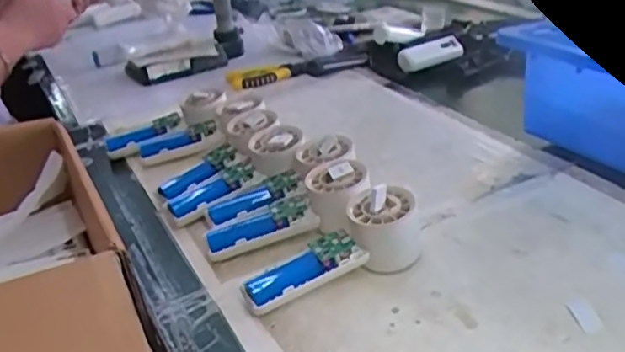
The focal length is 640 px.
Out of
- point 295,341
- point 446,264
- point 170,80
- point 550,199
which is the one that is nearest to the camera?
point 295,341

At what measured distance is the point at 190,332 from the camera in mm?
484

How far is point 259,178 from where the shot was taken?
2.061 feet

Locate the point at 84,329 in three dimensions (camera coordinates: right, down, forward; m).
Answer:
(-0.166, 0.112, 0.463)

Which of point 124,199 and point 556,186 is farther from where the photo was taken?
point 124,199

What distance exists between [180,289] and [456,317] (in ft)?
0.738

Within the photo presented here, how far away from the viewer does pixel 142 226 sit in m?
0.620

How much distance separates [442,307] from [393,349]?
0.189 ft

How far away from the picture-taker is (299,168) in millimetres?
617

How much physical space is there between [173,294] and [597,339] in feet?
1.062

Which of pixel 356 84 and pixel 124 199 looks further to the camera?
pixel 356 84

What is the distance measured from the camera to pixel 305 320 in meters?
0.478

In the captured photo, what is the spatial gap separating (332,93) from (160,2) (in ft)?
1.019

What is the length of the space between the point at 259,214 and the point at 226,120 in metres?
0.166

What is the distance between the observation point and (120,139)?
750 mm

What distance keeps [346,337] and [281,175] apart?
20.3cm

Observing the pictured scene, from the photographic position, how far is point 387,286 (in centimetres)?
50.4

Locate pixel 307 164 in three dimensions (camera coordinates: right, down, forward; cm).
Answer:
(-0.4, -1.1, 60.7)

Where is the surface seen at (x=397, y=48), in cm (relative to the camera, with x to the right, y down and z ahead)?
(13.0, -19.4, 96.5)

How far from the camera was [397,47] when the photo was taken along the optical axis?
3.168 feet

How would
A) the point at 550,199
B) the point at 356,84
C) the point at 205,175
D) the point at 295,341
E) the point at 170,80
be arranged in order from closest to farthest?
1. the point at 295,341
2. the point at 550,199
3. the point at 205,175
4. the point at 356,84
5. the point at 170,80

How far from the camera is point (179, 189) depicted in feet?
2.071

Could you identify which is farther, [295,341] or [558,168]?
[558,168]
